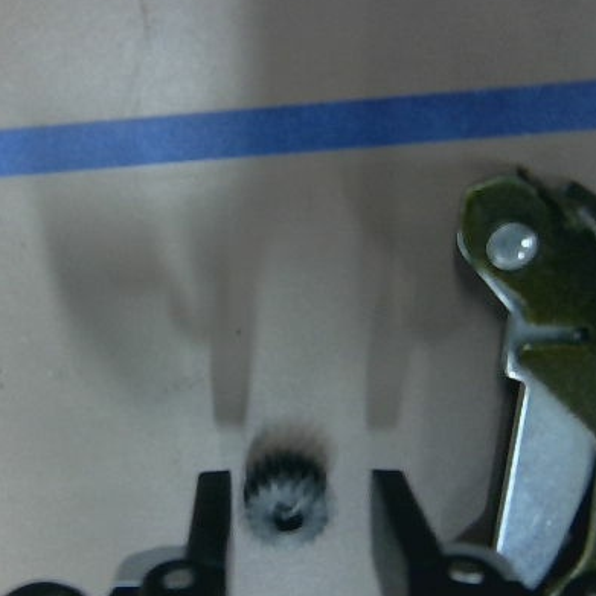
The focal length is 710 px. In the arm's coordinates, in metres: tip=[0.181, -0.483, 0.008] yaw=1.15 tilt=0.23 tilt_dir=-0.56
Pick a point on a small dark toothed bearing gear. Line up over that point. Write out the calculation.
Small dark toothed bearing gear: at (287, 508)
Spot straight below the gripper: (297, 471)
Error right in the picture: about -0.002 m
Error up in the picture: about -0.008 m
Picture right, in the arm's axes = (cos(yaw), sin(yaw)) = (cos(1.15), sin(1.15)) = (0.408, 0.913)
Picture up, in the arm's axes = (-sin(yaw), cos(yaw)) = (-0.913, 0.408)
Move = error right * picture right + error up * picture up = -0.002 * (0.408, 0.913) + (-0.008) * (-0.913, 0.408) = (0.006, -0.005) m
Goal = tip + move = (0.181, -0.483) + (0.006, -0.005) = (0.187, -0.488) m
Distance to move = sqrt(0.006^2 + (-0.005)^2) = 0.008 m
Lined up before moving (within 0.02 m)? 0.008 < 0.02, so yes
